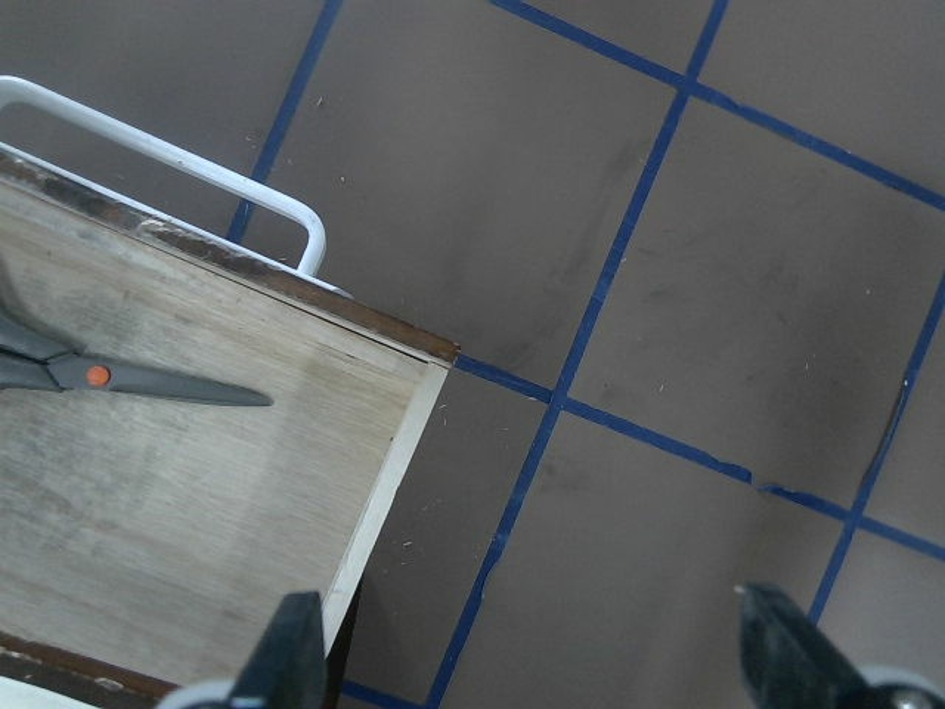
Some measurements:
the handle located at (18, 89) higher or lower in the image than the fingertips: higher
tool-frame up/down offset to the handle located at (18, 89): 16.1cm up
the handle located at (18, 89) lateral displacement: 21.6cm left
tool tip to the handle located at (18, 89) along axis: 15.6cm
